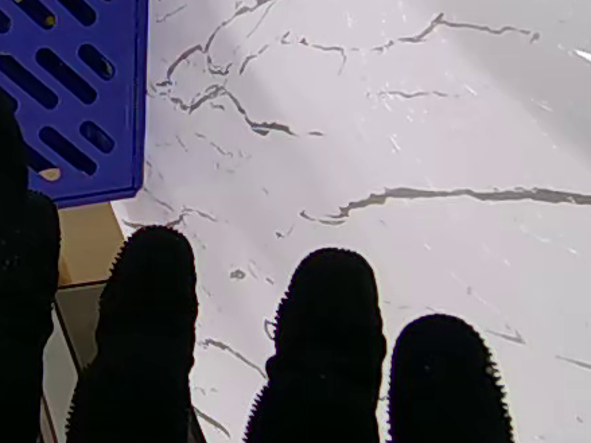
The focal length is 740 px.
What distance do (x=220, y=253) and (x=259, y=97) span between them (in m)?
0.093

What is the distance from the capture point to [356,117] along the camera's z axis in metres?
0.267

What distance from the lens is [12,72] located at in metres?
0.388

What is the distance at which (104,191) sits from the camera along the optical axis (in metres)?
0.449

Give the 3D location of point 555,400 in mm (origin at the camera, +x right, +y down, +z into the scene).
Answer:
(65, 46, 218)

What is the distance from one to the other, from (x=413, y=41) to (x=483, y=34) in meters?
0.026

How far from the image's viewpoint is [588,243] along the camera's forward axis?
0.661 feet

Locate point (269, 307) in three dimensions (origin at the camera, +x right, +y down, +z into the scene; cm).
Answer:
(-1.3, 3.9, 34.4)

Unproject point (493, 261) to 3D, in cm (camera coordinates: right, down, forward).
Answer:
(5.3, 1.1, 22.8)

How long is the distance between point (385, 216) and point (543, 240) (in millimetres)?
61

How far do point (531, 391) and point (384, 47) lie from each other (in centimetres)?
11.0

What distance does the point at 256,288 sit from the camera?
351 mm

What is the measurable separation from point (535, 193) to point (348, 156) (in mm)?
79

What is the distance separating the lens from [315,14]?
276 millimetres

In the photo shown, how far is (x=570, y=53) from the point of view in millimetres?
195

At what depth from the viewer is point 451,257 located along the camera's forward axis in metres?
0.241

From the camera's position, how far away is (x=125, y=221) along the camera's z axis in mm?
503
